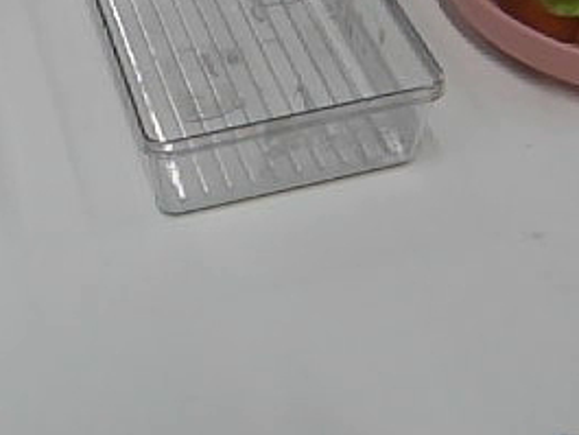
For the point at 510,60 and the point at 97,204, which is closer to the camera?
the point at 97,204

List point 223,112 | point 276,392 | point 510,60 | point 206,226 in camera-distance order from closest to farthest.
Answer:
point 276,392
point 206,226
point 223,112
point 510,60

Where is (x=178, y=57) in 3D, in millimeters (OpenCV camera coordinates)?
(-56, -80, 540)

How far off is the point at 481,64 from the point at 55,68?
0.693 ft

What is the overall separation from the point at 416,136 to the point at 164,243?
0.122 meters

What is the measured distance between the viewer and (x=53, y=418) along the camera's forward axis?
401 millimetres

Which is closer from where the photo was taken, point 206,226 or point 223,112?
point 206,226

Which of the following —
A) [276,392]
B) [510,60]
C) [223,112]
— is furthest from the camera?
[510,60]

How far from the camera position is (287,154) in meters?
0.467

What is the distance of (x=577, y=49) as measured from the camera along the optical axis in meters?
0.513

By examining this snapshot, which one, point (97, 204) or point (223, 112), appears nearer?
point (97, 204)

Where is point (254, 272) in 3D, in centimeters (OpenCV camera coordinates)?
(-1.5, 2.3, 45.2)

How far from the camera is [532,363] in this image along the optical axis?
1.407ft

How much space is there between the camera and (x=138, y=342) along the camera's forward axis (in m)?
0.426

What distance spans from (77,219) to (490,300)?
178mm

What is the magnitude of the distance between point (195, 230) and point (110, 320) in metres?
0.059

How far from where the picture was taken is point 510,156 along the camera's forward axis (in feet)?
1.653

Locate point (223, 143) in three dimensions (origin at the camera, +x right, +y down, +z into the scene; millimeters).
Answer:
(-27, -30, 439)

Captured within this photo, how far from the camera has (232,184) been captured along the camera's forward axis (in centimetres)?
47.0

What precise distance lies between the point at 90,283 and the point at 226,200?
7.2 cm

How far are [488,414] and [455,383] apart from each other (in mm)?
17

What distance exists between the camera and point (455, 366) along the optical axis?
0.426m

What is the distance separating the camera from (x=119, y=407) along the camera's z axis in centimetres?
40.5
